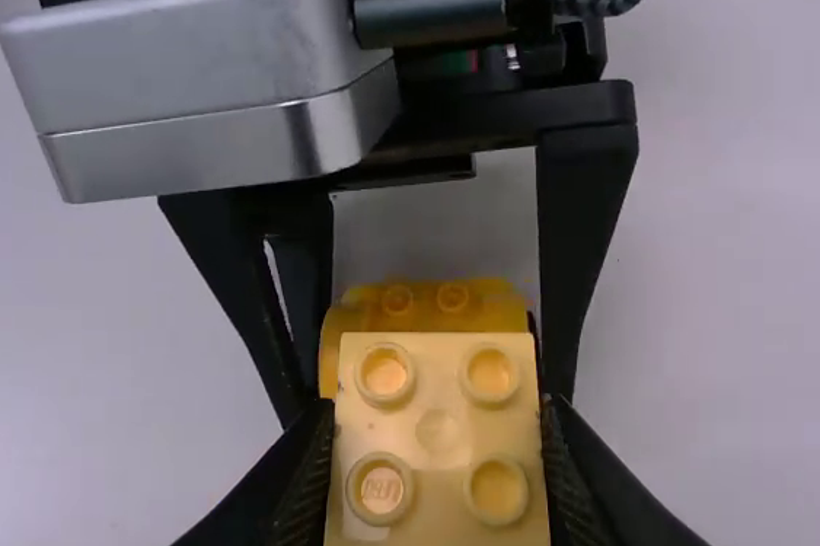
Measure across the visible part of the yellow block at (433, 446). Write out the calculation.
Real span ≈ 3.1 cm
Edges: (334, 446), (541, 446)
Span in the image = 541 - 334 = 207 px
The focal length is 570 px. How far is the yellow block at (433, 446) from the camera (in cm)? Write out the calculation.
Depth = focal length × real span / span in the image = 570 × 3.1 / 207 = 8.5 cm
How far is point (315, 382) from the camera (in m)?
0.159
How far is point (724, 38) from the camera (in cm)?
24.2
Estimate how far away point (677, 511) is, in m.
0.150
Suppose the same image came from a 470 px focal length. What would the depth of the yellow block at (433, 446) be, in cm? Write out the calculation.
Depth = focal length × real span / span in the image = 470 × 3.1 / 207 = 7.0 cm
